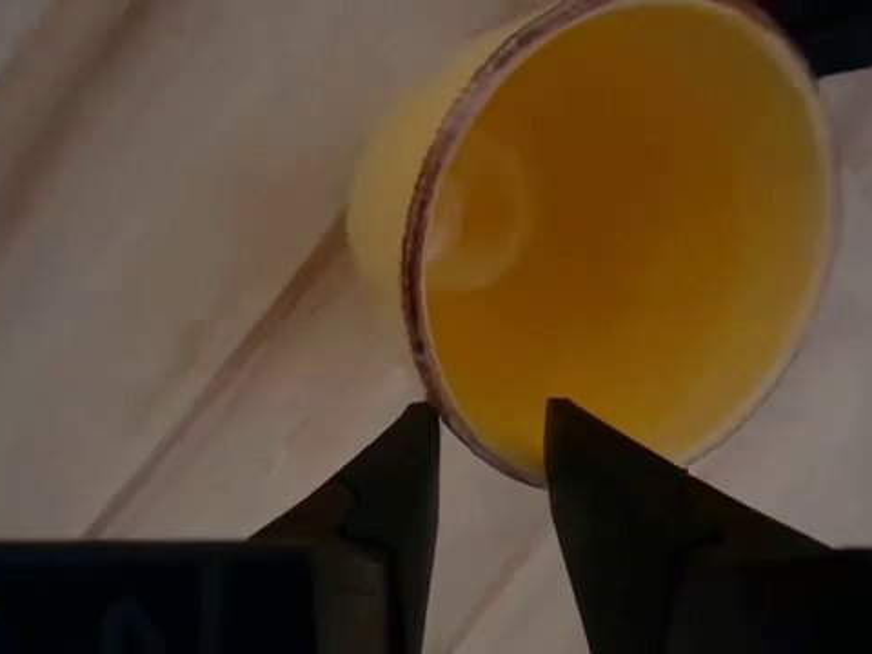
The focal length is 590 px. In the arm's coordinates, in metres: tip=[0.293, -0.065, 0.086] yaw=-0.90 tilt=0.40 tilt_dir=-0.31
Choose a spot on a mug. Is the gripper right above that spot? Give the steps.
Mug: pixel (593, 200)
Going straight down, the gripper lands at: (499, 436)
Offset right in the picture ≈ 0.039 m
Offset up in the picture ≈ 0.047 m
Picture right, in the arm's axes = (cos(yaw), sin(yaw)) = (cos(-0.90), sin(-0.90)) = (0.622, -0.783)
Picture up, in the arm's axes = (-sin(yaw), cos(yaw)) = (0.783, 0.622)
Move = offset right × picture right + offset up × picture up = 0.039 × (0.622, -0.783) + 0.047 × (0.783, 0.622) = (0.061, -0.001) m
New position = tip + move = (0.293, -0.065) + (0.061, -0.001) = (0.354, -0.066) m
Length of the move = √(0.061² + (-0.001)²) = 0.061 m
Lined up (within 0.02 m)? 0.061 ≥ 0.02, so no
